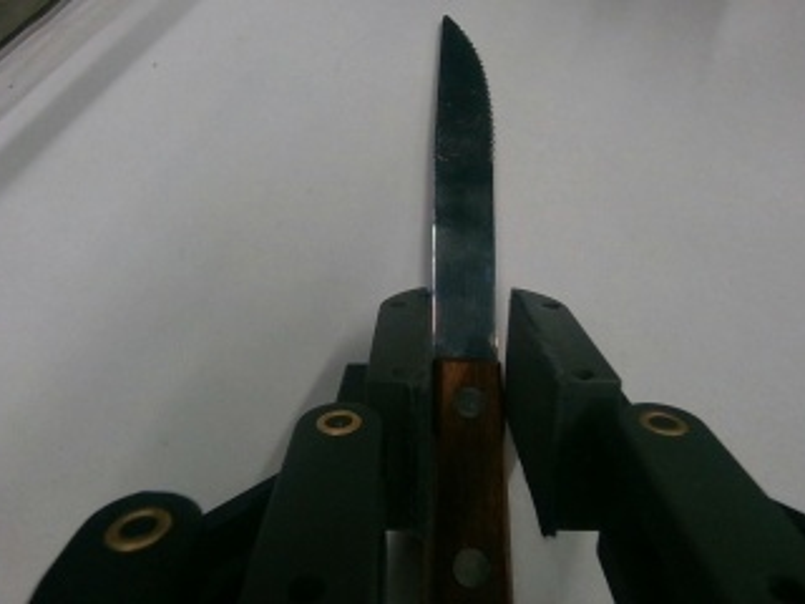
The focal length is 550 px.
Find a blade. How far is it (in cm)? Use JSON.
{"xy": [461, 262], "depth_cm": 10.4}
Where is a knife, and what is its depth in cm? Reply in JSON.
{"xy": [466, 570], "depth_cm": 7.5}
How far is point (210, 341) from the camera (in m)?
0.110
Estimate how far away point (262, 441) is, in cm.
10.2
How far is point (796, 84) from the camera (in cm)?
15.4
